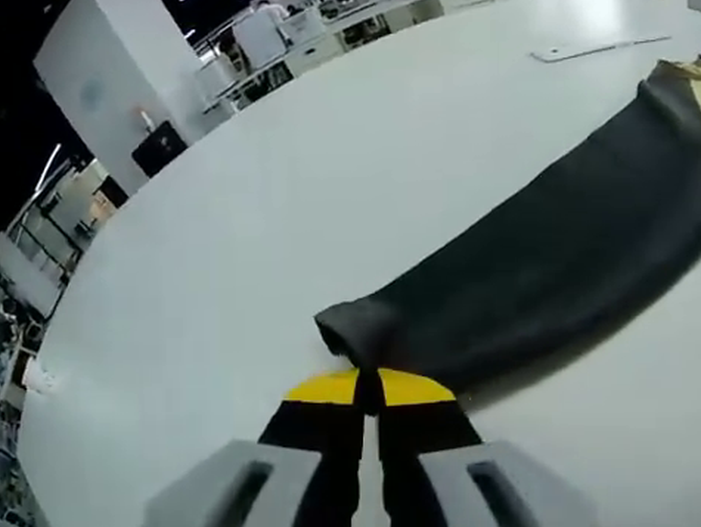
<question>What's the depth to the dark sleeve seen at (543, 267)?</question>
<answer>That's 14.1 centimetres.</answer>
<question>Tell me the distance between the camera and the spot at (129, 183).</question>
<answer>Roughly 214.6 centimetres from the viewpoint.</answer>
<question>Give an estimate of the distance between the white desk seen at (248, 217) and the dark sleeve seen at (543, 267).</question>
<answer>Looks like 31.0 centimetres.</answer>
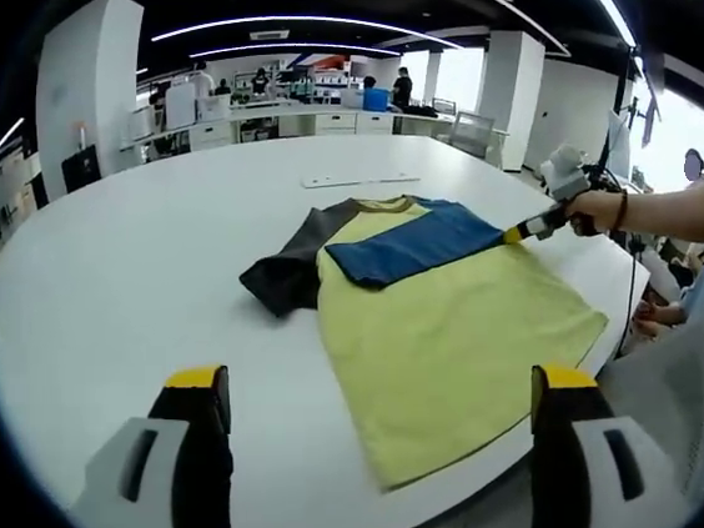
<question>What's the depth to the spot at (290, 45)?</question>
<answer>That's 481.7 centimetres.</answer>
<question>Tell me the distance between the camera and the spot at (511, 102).</question>
<answer>Roughly 319.5 centimetres from the viewpoint.</answer>
<question>Give an estimate of the distance between the dark grey sleeve seen at (288, 265) and the yellow T-shirt seen at (453, 327).</question>
<answer>Looks like 19.7 centimetres.</answer>
